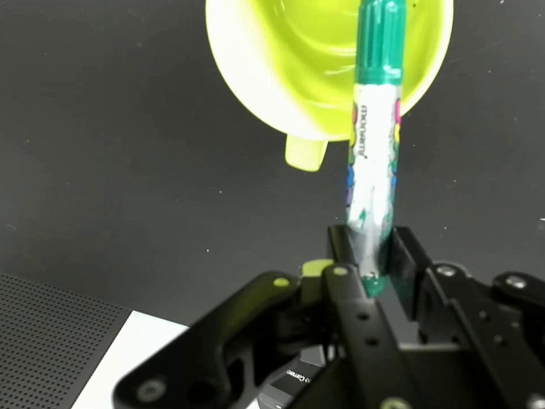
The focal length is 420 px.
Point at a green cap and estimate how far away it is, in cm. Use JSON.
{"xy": [371, 69], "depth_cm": 14.4}
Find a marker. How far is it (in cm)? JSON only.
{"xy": [369, 216], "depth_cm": 15.8}
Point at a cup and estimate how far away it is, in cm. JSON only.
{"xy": [280, 40], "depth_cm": 18.7}
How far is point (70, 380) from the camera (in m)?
0.764
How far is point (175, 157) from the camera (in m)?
0.314
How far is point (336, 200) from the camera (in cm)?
30.8
